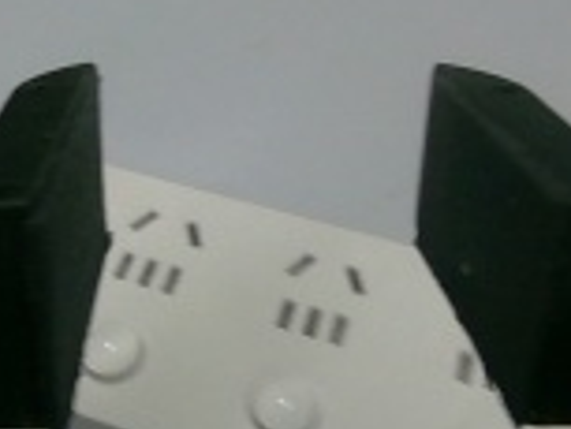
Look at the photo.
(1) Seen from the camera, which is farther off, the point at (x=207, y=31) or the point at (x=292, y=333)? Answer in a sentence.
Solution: The more distant is the point at (x=207, y=31).
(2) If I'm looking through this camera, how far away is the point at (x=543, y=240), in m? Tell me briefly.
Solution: 0.084 m from the camera.
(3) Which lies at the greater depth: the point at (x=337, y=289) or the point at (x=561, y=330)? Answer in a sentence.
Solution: The point at (x=337, y=289) is farther.
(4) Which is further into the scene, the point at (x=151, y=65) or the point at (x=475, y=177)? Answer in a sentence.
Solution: It would be the point at (x=151, y=65).
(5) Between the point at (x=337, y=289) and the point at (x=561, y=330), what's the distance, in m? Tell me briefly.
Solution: Approximately 0.116 m.
